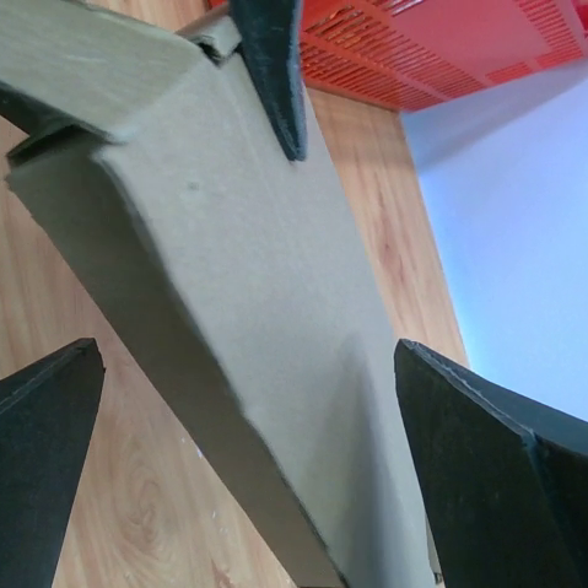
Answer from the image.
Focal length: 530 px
To grasp the red basket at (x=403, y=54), the jaws have to slide right.
The approach-axis offset between the TCP and the red basket is 38.6cm.
